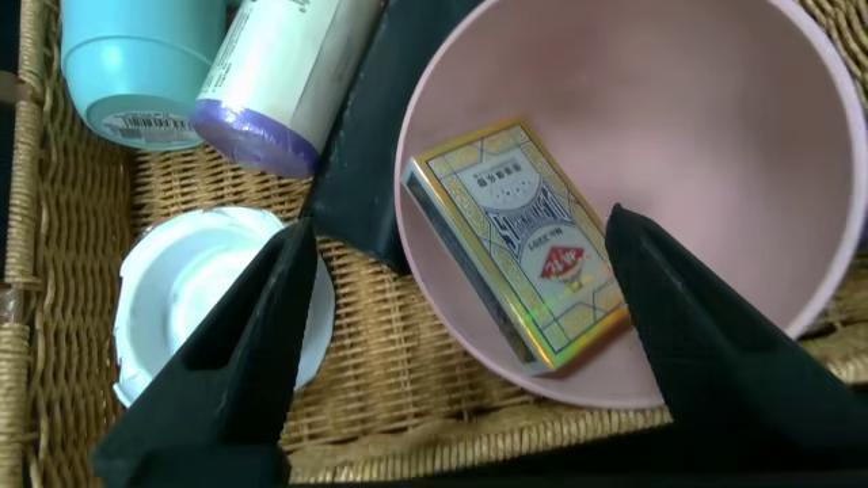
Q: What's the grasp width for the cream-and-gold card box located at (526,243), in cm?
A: 5.7
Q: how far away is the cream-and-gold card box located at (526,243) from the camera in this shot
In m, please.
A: 0.170
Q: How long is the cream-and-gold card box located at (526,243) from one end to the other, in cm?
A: 9.3
